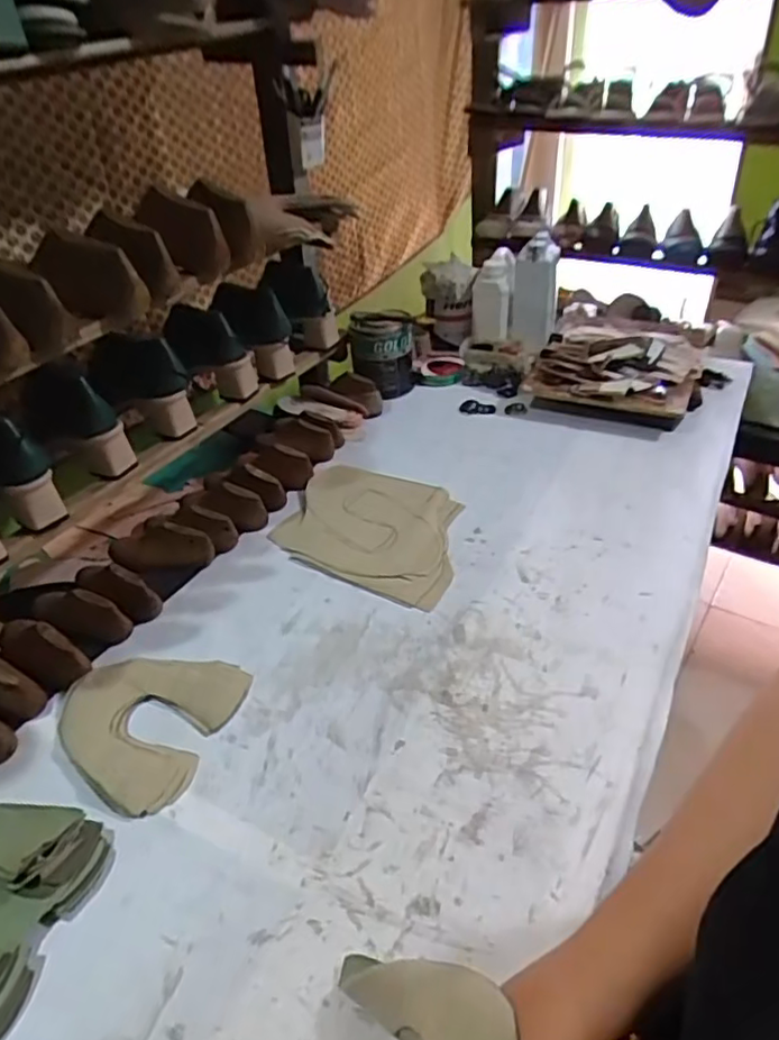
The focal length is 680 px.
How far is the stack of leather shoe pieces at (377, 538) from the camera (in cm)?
92.3
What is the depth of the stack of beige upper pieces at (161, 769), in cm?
68.8
